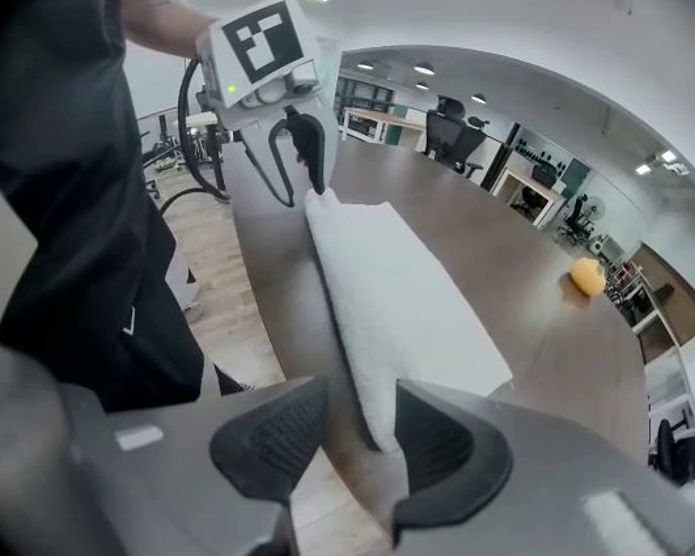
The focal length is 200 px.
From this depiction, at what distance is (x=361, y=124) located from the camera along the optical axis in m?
3.946

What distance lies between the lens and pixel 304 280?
192 mm

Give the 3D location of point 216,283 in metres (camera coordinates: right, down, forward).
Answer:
(-0.815, 0.029, 1.123)

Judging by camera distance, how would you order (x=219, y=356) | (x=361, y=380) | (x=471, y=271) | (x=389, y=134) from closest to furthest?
(x=361, y=380), (x=471, y=271), (x=219, y=356), (x=389, y=134)

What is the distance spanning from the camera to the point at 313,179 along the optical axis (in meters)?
0.227

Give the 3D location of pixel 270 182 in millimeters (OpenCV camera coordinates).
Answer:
(-83, -102, 195)

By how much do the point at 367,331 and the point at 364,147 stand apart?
722 millimetres

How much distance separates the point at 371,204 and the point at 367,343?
251 mm

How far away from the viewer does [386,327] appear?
0.163 meters

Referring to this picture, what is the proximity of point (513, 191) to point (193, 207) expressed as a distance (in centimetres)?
462.7

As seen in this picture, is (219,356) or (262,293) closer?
(262,293)

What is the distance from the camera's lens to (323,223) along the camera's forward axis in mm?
253

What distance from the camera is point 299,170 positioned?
0.387m

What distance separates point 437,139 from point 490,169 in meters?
1.157

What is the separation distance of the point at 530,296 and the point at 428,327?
0.721 ft

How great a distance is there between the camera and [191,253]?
4.125 ft

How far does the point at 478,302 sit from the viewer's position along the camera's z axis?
207mm

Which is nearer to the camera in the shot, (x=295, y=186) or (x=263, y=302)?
(x=263, y=302)

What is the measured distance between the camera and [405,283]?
0.207 m

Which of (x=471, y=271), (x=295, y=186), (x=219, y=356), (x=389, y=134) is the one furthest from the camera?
(x=389, y=134)

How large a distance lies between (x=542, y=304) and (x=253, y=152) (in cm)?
43.9

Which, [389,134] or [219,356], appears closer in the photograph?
[219,356]

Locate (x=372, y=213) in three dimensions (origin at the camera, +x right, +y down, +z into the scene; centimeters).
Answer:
(3.8, -10.1, 29.9)
